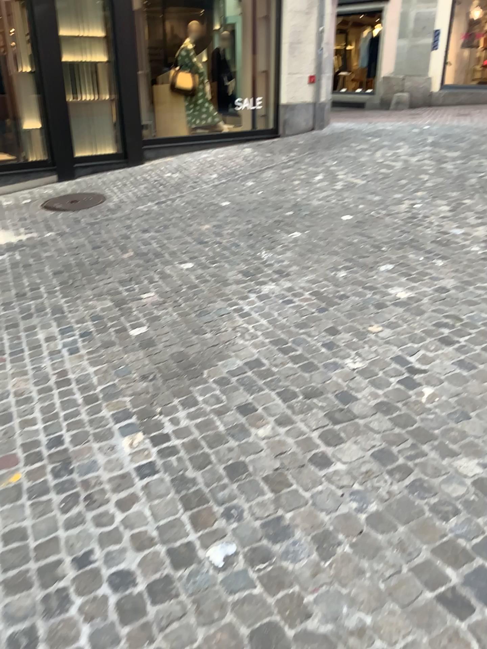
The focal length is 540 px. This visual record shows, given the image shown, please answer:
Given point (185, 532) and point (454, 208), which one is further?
point (454, 208)

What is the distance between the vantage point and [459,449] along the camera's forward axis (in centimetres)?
205

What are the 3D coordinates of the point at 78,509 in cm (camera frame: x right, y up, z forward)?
(-59, -70, 196)

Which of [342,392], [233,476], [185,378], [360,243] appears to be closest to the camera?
[233,476]

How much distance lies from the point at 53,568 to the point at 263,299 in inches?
82.4

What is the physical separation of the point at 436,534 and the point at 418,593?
0.73 ft

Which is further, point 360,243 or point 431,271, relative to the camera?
point 360,243

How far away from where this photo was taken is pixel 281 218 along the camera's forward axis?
16.3 feet

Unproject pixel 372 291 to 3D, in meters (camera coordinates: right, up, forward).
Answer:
(0.82, 0.16, 3.39)

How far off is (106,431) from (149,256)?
2.34 meters

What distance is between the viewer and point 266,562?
5.50 feet

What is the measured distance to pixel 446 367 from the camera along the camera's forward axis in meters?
2.53

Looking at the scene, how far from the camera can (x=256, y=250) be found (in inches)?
170

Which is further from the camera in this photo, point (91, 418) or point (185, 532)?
point (91, 418)

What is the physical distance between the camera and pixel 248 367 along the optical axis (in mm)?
2736

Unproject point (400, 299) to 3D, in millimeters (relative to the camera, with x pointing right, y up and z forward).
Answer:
(952, 110, 3244)

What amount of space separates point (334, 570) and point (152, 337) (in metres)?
1.83

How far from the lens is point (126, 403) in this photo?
2.56 meters

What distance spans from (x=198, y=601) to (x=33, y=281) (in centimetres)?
320

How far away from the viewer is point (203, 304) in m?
3.50

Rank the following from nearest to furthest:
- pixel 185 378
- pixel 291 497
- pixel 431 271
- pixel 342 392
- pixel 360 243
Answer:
pixel 291 497 < pixel 342 392 < pixel 185 378 < pixel 431 271 < pixel 360 243

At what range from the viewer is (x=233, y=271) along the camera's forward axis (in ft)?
13.0

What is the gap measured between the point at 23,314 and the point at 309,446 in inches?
92.9
